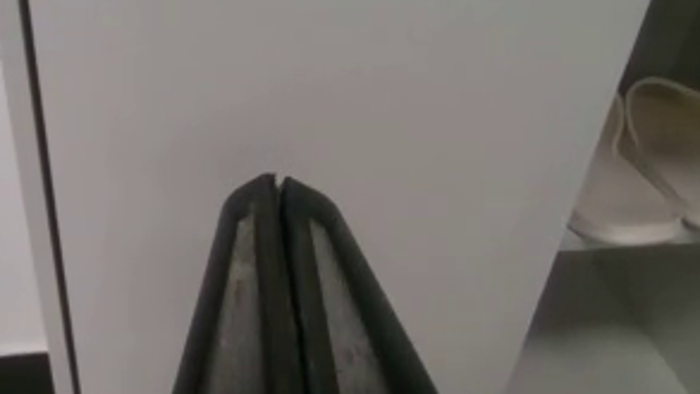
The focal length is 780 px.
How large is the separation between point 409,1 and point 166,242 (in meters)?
0.13

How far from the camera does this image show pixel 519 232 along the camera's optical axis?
14.48 inches

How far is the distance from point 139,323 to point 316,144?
11.2 centimetres

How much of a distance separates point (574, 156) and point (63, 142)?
210mm

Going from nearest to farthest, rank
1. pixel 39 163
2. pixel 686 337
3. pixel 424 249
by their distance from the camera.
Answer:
1. pixel 39 163
2. pixel 424 249
3. pixel 686 337

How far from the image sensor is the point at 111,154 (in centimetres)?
28.1

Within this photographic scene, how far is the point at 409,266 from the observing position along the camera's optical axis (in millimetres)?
360

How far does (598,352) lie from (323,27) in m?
0.50

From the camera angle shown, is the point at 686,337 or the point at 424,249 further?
the point at 686,337

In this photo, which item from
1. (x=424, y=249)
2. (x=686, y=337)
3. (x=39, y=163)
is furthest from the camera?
(x=686, y=337)

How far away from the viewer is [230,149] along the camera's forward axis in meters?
0.30

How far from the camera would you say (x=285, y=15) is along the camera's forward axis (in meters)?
0.27

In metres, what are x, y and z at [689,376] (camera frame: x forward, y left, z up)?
(0.668, -0.264, -0.143)

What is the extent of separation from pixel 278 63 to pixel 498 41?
0.271 ft

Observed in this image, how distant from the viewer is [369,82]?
297 mm

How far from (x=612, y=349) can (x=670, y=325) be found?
0.05 meters

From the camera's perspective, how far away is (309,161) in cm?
30.9

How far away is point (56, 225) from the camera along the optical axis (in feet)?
0.95

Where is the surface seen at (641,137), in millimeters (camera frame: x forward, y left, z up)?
(555, -187, 38)

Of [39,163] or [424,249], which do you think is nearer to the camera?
[39,163]

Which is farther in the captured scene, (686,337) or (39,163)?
(686,337)

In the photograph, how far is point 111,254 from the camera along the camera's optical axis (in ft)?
1.01

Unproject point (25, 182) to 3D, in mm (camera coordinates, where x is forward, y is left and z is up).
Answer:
(275, 119, 6)
